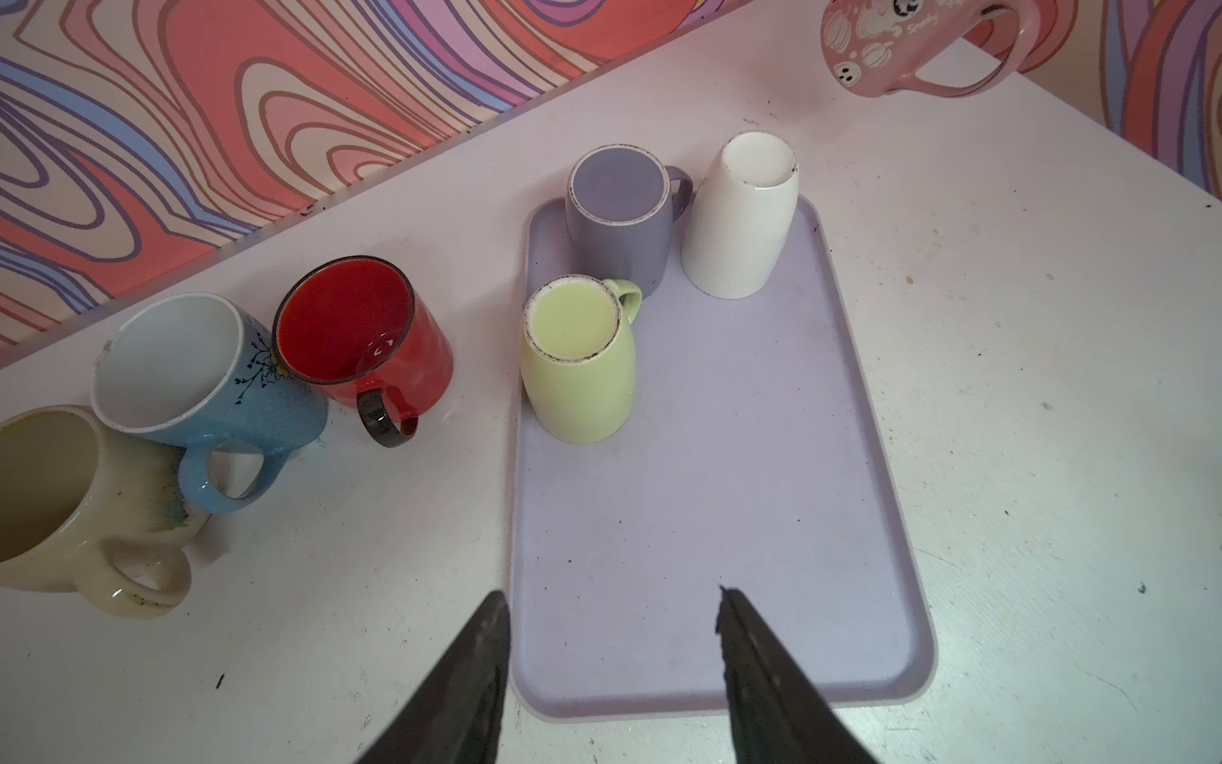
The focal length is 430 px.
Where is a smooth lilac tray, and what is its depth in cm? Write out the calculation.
Pixel: (727, 529)
Opposite edges: (513, 469), (884, 449)
Span in pixels = √((884 − 513)² + (469 − 449)²) = 372 px
True span ≈ 27.5 cm
Depth = focal length × true span ÷ span in pixels = 430 × 27.5 ÷ 372 = 31.8 cm
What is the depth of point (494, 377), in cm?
34.9
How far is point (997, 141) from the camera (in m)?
0.45
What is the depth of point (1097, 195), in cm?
41.6
